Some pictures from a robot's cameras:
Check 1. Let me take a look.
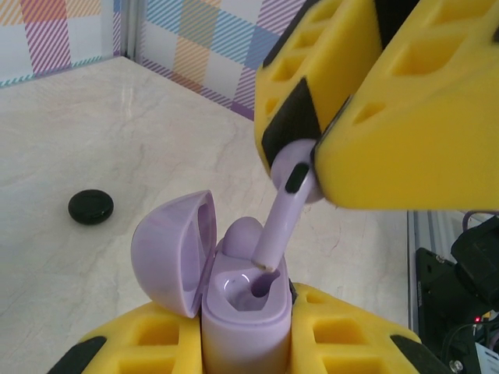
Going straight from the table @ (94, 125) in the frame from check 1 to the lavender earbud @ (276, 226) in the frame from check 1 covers 511mm.
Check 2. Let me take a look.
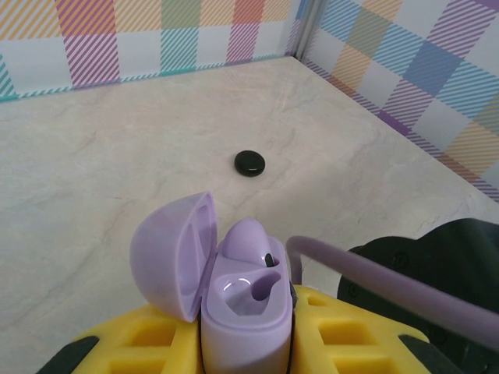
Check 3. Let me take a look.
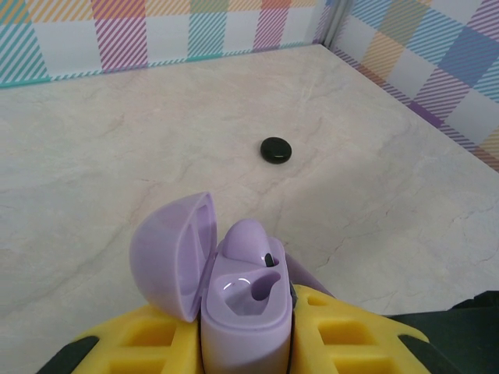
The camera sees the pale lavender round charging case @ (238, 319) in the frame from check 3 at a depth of 61mm.
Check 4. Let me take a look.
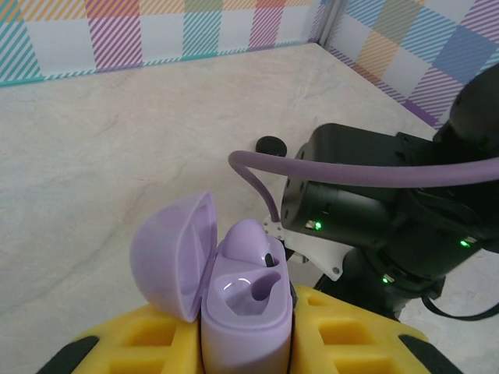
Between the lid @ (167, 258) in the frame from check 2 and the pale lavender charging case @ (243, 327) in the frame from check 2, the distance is 20mm.
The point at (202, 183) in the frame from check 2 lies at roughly 448mm from the camera.
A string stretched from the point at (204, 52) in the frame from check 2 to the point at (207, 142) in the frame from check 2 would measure 291mm.
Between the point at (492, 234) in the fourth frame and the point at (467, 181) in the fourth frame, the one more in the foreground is the point at (467, 181) in the fourth frame.
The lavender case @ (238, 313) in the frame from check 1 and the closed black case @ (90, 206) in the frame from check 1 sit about 347mm from each other.
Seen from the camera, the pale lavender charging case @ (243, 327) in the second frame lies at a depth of 59mm.
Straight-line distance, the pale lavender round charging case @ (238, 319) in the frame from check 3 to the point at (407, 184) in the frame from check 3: 521mm.
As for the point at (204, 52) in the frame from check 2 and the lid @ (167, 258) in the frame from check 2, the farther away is the point at (204, 52) in the frame from check 2.
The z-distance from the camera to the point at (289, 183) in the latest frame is 208mm.
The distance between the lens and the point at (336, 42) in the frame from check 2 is 804mm.
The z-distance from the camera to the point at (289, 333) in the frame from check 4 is 64mm.
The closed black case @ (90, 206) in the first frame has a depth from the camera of 358mm.
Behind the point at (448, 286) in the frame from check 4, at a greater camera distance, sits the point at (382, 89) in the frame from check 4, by 398mm.
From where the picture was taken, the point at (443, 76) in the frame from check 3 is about 672mm away.
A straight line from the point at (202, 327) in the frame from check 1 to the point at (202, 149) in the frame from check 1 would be 487mm long.
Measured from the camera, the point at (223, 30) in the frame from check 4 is 662mm away.
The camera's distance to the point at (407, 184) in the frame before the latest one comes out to 505mm.
